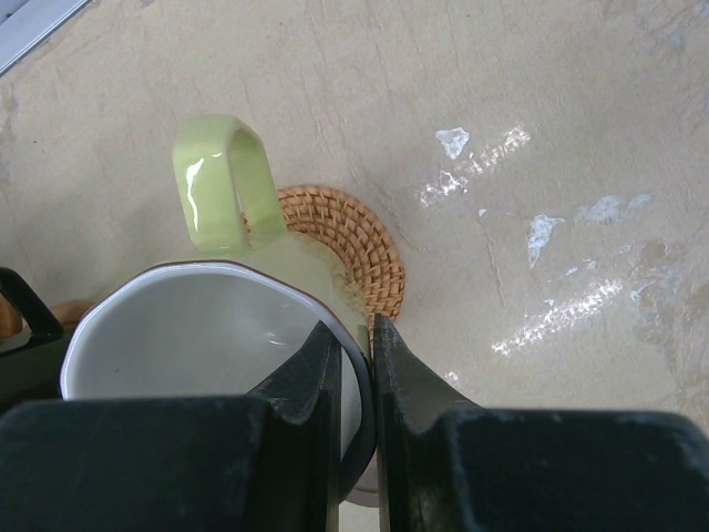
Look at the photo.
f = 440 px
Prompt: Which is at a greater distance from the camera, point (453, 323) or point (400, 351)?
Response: Point (453, 323)

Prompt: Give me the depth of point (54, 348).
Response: 21.0 cm

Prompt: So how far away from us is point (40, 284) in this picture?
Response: 26.5 cm

